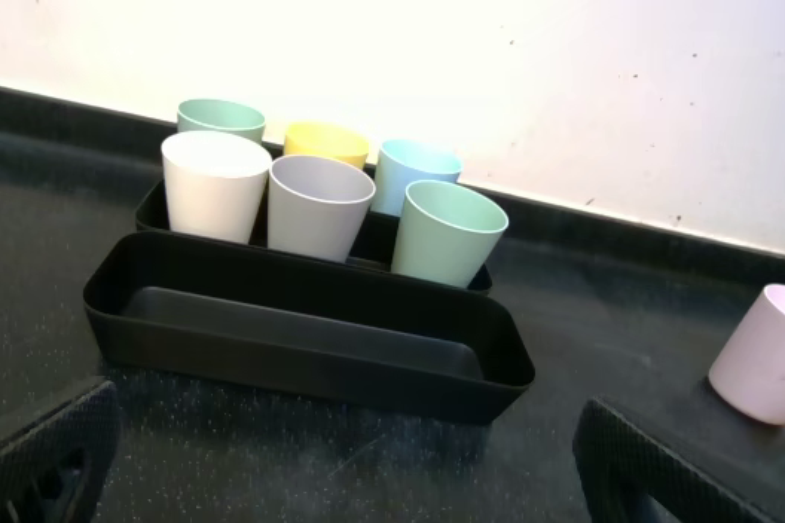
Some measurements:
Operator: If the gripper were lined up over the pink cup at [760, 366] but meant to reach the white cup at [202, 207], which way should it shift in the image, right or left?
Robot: left
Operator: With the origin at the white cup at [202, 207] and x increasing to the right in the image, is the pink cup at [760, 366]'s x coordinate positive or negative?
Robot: positive
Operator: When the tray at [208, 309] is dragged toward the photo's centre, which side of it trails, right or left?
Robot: left
